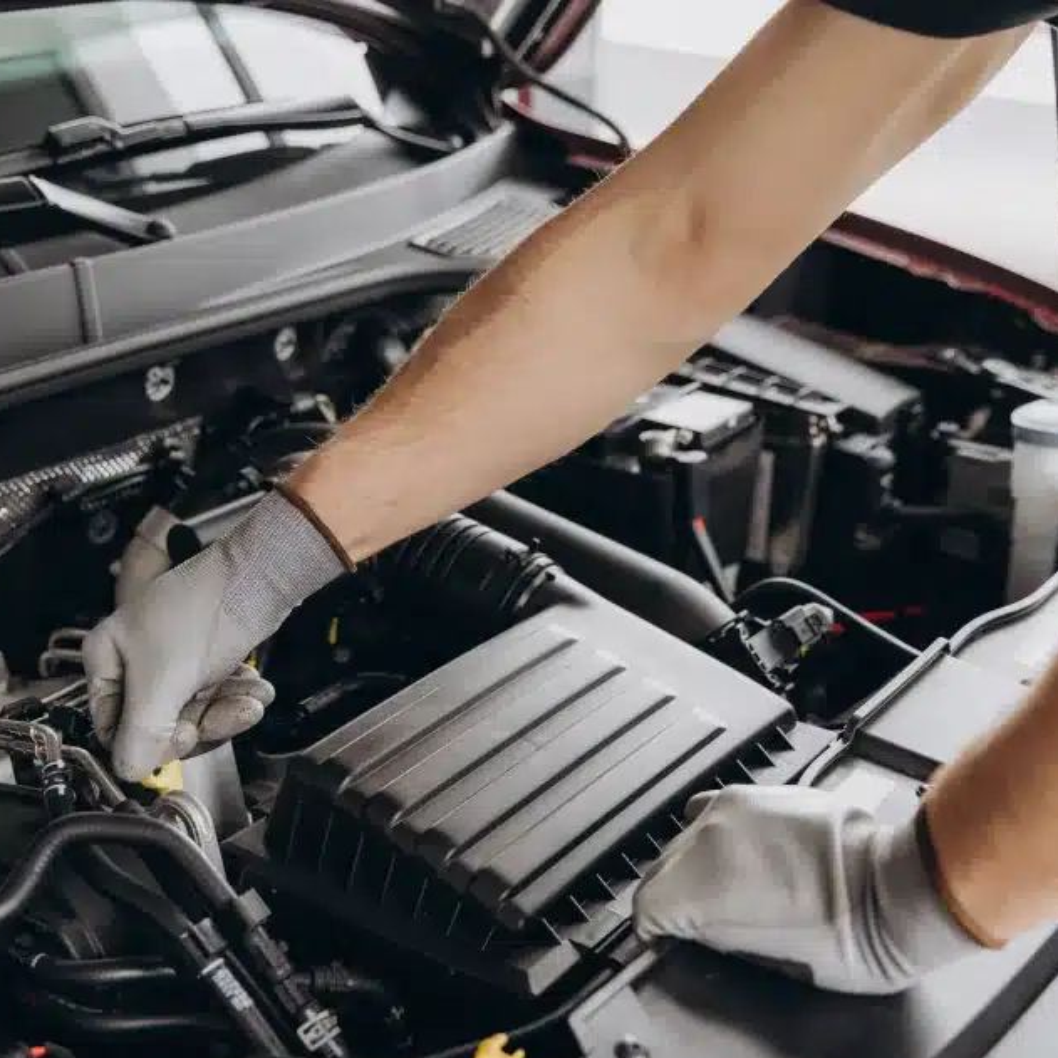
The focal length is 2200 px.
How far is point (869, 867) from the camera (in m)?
1.121
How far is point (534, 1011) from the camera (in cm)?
120.0
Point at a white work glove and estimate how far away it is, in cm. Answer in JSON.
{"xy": [802, 891], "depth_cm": 112.5}
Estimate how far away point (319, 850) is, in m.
1.281
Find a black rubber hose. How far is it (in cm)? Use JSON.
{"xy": [611, 567], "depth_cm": 156.3}
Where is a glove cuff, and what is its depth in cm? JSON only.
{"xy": [919, 902], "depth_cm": 109.3}
